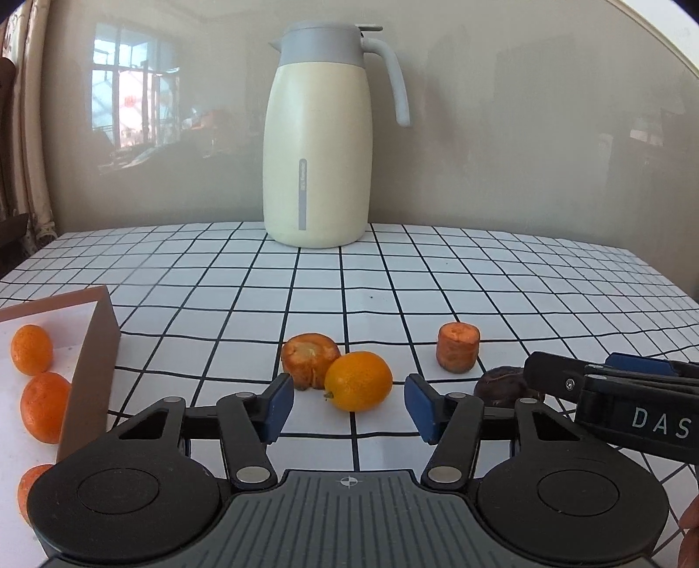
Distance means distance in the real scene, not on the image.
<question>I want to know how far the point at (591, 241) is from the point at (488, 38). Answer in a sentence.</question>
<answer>The estimated distance from the point at (488, 38) to the point at (591, 241) is 43.4 cm.</answer>
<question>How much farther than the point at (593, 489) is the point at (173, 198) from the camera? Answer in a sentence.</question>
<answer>Measured from the camera, the point at (173, 198) sits behind the point at (593, 489) by 41.3 cm.</answer>
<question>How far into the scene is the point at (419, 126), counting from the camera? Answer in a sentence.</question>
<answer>The point at (419, 126) lies at roughly 42.4 cm from the camera.</answer>
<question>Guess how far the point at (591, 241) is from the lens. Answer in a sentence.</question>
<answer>Seen from the camera, the point at (591, 241) lies at a depth of 52.1 cm.</answer>
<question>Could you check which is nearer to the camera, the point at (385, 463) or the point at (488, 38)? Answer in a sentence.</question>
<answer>Of the point at (385, 463) and the point at (488, 38), the shallower in depth is the point at (385, 463).</answer>
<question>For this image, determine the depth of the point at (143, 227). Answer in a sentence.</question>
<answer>From where the picture was taken, the point at (143, 227) is about 43.2 cm away.</answer>
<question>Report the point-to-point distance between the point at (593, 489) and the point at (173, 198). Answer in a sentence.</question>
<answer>From the point at (593, 489) to the point at (173, 198) it is 57.2 cm.</answer>
